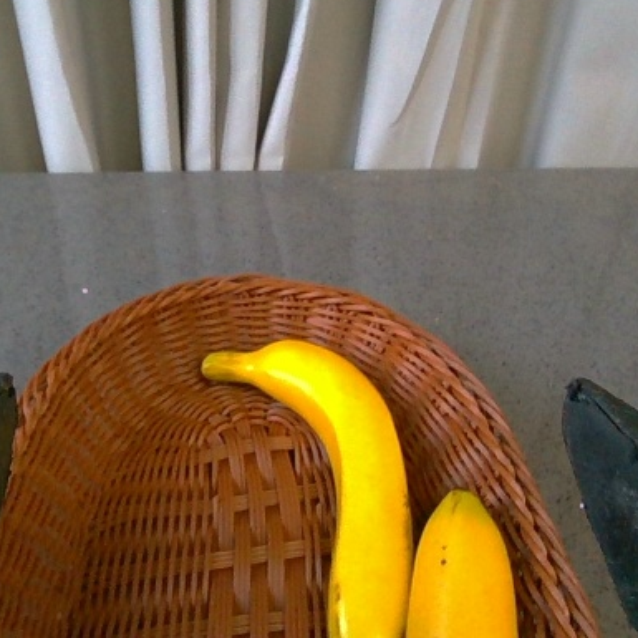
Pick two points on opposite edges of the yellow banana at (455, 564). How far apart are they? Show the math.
True size ≈ 3.4 cm
Endpoints: (415, 564), (509, 564)
Size in pixels = 509 - 415 = 94 px
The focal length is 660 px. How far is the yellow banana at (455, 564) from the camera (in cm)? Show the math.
Distance from the camera = focal length * true size / size in pixels = 660 * 3.4 / 94 = 23.9 cm
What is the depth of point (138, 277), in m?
0.51
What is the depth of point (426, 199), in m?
0.60
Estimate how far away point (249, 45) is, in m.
0.57
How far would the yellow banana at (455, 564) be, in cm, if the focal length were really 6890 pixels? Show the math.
Distance from the camera = focal length * true size / size in pixels = 6890 * 3.4 / 94 = 249.2 cm
